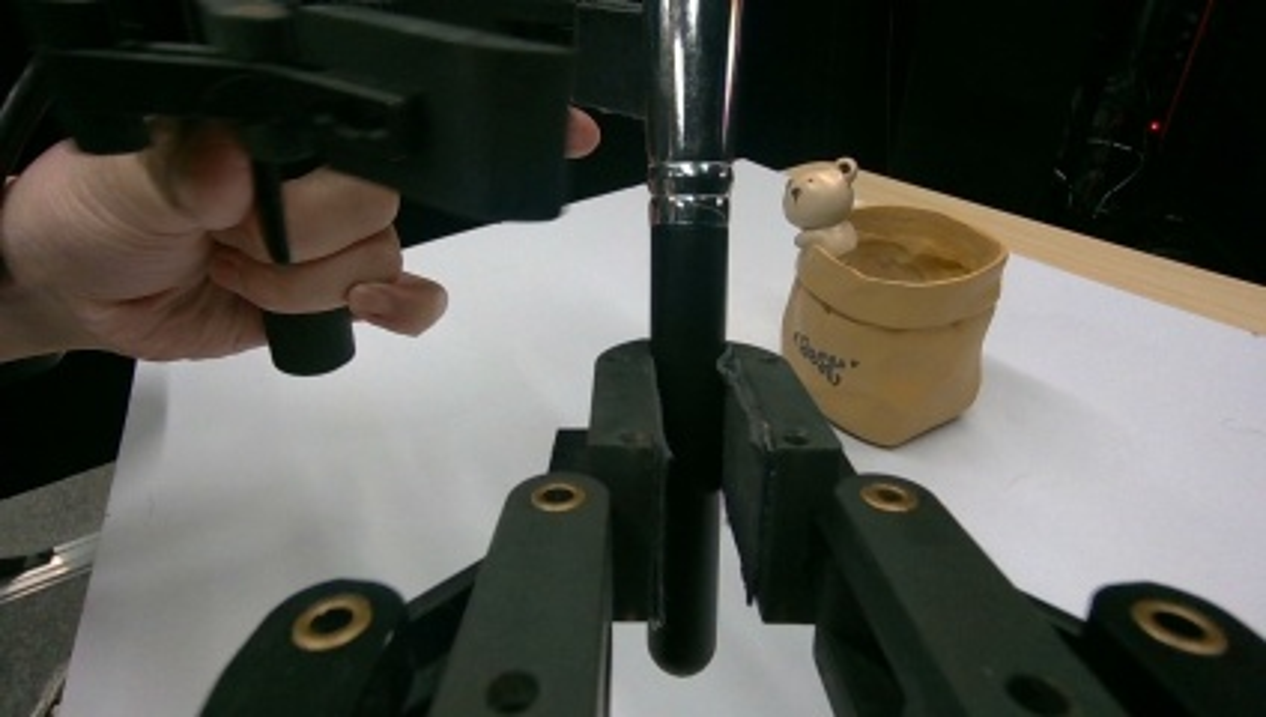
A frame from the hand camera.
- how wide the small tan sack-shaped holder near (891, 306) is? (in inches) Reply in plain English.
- The true width of the small tan sack-shaped holder near (891, 306) is 2.9 in.
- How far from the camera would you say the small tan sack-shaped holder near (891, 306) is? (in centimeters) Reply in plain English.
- The camera sees the small tan sack-shaped holder near (891, 306) at a depth of 23.1 cm.
